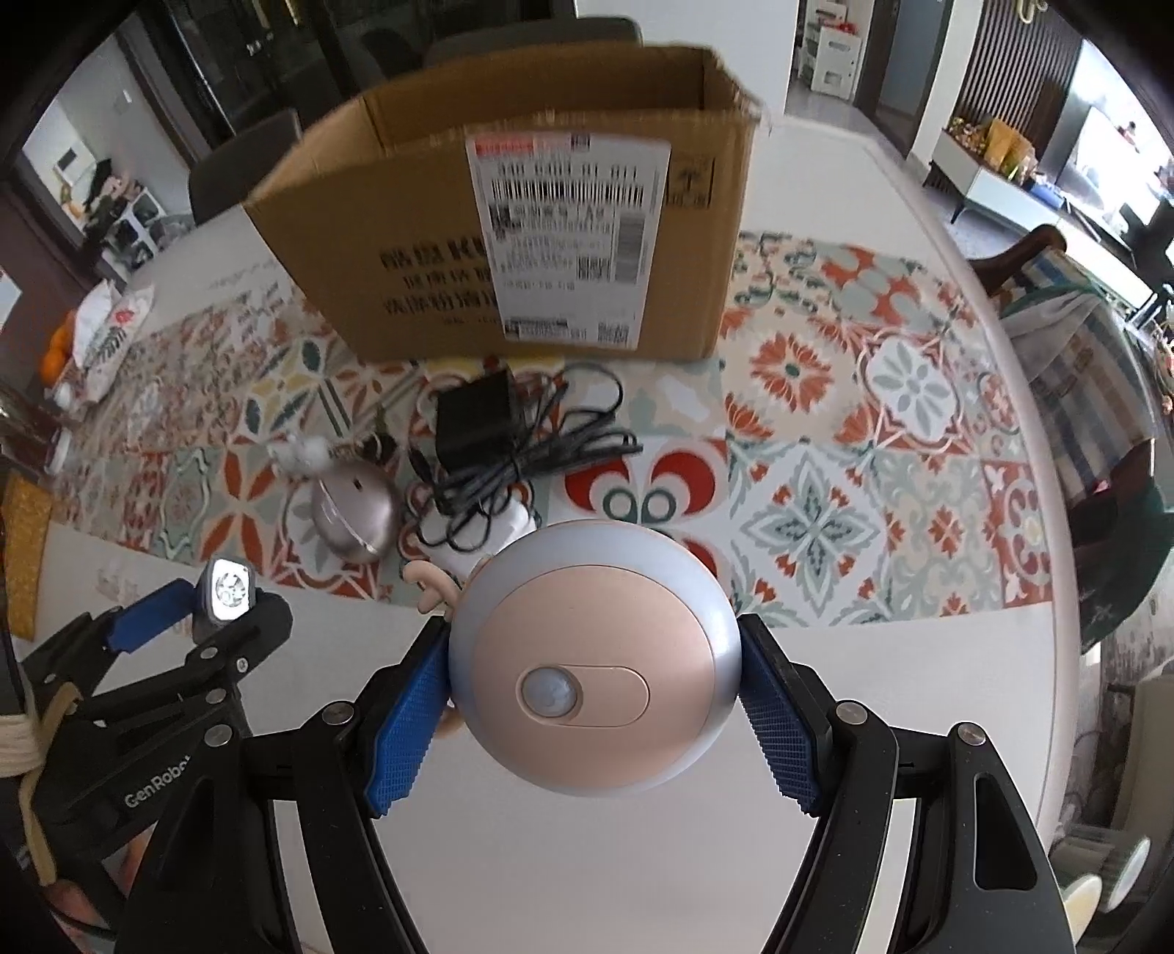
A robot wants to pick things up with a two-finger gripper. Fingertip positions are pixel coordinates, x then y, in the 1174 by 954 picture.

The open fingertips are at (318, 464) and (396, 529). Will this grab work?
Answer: No

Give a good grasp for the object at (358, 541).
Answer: [[333, 574], [398, 457]]

